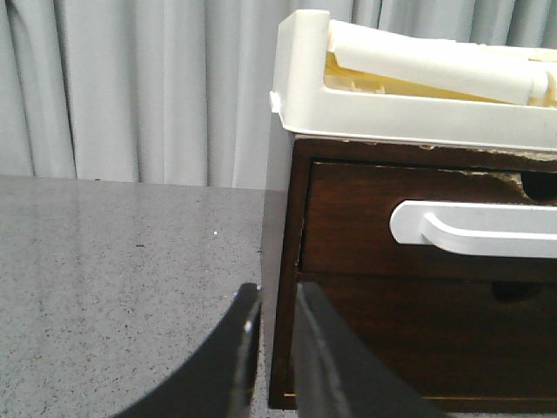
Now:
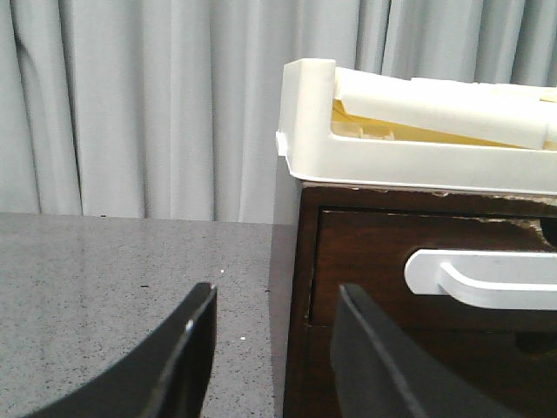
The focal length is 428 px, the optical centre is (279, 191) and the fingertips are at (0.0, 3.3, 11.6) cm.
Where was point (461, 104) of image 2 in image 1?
[452, 59]
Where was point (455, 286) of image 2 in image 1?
[438, 235]
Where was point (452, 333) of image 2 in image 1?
[434, 282]
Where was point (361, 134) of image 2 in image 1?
[353, 88]
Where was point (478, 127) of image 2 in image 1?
[466, 82]
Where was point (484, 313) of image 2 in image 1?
[464, 260]
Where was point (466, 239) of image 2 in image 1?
[449, 192]
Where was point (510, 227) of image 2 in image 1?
[492, 180]
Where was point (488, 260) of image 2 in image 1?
[469, 211]
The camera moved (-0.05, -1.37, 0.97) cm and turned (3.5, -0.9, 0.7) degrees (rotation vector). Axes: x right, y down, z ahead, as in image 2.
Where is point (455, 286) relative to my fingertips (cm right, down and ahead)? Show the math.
In image 1: (438, 235)
Lens distortion: small
Without the rotation = (438, 235) rotated by (-3.5, 0.9, -0.7) degrees = (448, 260)
Parallax in y = 260 - 286 = -26 px
Pixels from centre = 260 - 191 = 69 px
Depth = (focal length × move down - pixels from centre × move ahead) / parallax = (428 × (-1.37) - 69 × 0.97) / (-26) = (-586.36 - 66.93) / (-26) = -653.29 / (-26) = 25.1 cm
Right of the camera = (x - centre x) × depth / focal length = (455 - 279) × 25.1 / 428 = 10.3 cm
Down from the camera = (y - centre y) × depth / focal length = (286 - 191) × 25.1 / 428 = 5.6 cm
From the fingertips = (right, down, depth) - fingertips = (10.3, 5.6, 25.1) - (0.0, 3.3, 11.6) = (10.3, 2.3, 13.5) cm
Is that point where the fingertips would close? no
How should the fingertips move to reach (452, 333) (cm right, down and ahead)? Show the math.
In image 1: (434, 282)
Lens distortion: small
Without the rotation = (434, 282) rotated by (-3.5, 0.9, -0.7) degrees = (445, 308)
Parallax in y = 308 - 333 = -25 px
Pixels from centre = 308 - 191 = 117 px
Depth = (focal length × move down - pixels from centre × move ahead) / parallax = (428 × (-1.37) - 117 × 0.97) / (-25) = (-586.36 - 113.49) / (-25) = -699.85 / (-25) = 28.0 cm
Right of the camera = (x - centre x) × depth / focal length = (452 - 279) × 28.0 / 428 = 11.3 cm
Down from the camera = (y - centre y) × depth / focal length = (333 - 191) × 28.0 / 428 = 9.3 cm
From the fingertips = (right, down, depth) - fingertips = (11.3, 9.3, 28.0) - (0.0, 3.3, 11.6) = (11.3, 6.0, 16.4) cm
Is that point where the fingertips would close? no
